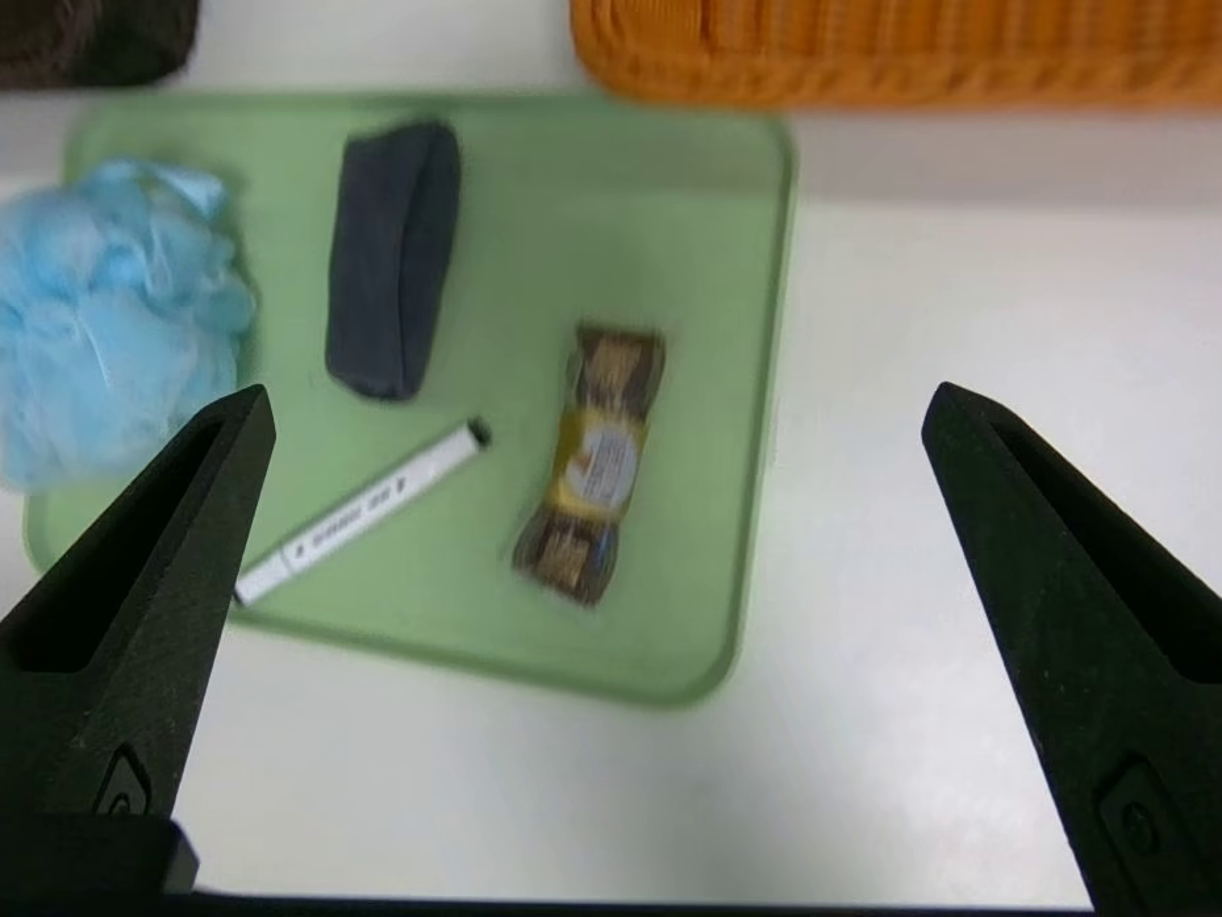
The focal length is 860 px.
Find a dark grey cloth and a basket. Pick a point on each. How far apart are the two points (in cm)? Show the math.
Dark grey cloth: pixel (401, 165), depth ≈ 37.2 cm
Basket: pixel (1062, 33), depth ≈ 33.1 cm
Offset in the image plane ≈ 26.7 cm
Depth offset = 37.2 - 33.1 = 4.1 cm
Straight-line distance = √(offset in the image plane² + depth offset²) = √(26.7² + 4.1²) = 27.0 cm
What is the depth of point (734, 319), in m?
0.374
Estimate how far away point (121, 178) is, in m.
0.385
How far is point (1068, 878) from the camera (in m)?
0.331
